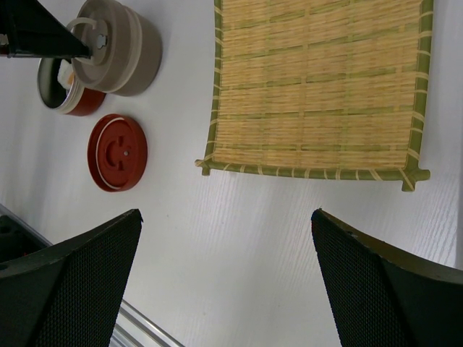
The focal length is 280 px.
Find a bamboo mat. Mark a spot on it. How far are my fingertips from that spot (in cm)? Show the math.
Where the fingertips would meet: at (224, 214), depth ≈ 14.9 cm
Bamboo mat: at (318, 87), depth ≈ 27.8 cm
Ahead = object depth − fingertip depth = 27.8 − 14.9 = 12.9 cm
Right of the fingertips ≈ 9.0 cm
Down from the fingertips ≈ -10.8 cm
Straight-line distance = √(ahead² + right² + down²) = √(12.9² + 9.0² + (-10.8)²) = 19.1 cm
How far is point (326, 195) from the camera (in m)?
0.28
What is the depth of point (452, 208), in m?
0.23
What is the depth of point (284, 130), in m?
0.29
